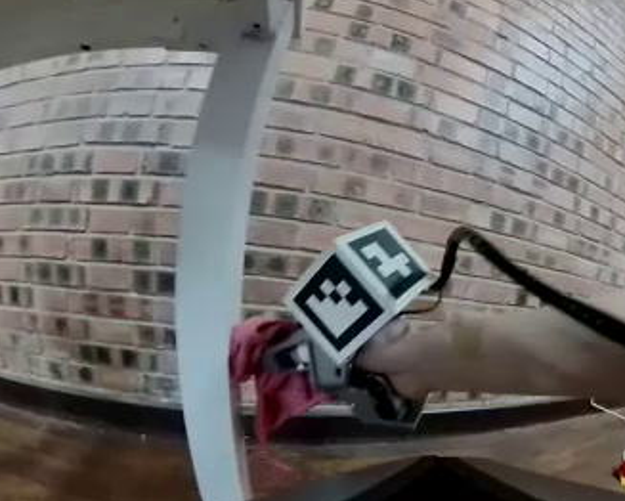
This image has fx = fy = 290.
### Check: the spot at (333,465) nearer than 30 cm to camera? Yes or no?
No

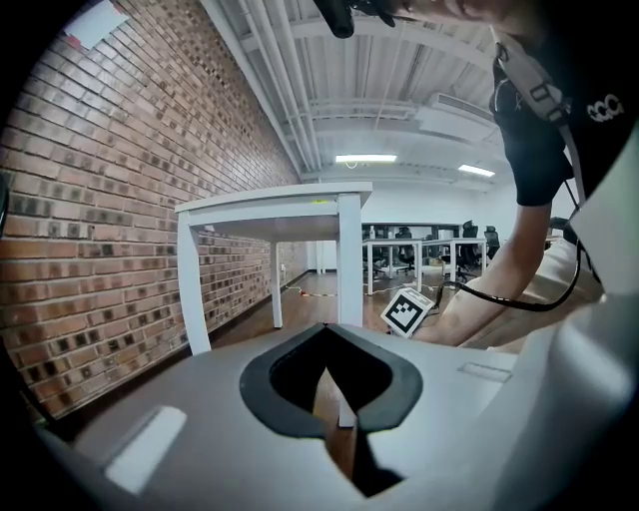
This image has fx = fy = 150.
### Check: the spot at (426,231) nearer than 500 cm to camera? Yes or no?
Yes

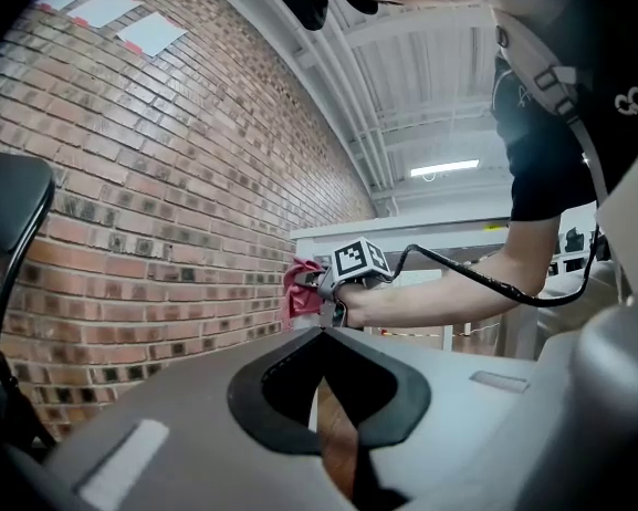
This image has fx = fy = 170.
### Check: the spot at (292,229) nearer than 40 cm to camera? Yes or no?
No

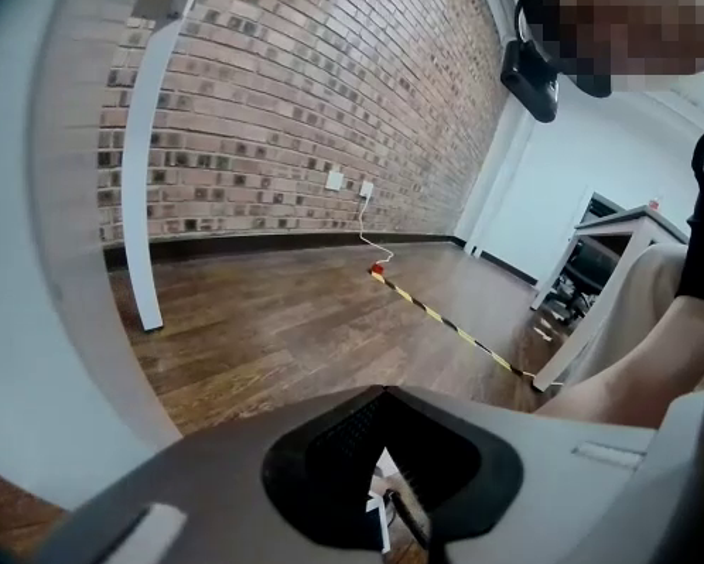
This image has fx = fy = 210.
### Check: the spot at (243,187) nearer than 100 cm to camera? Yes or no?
Yes

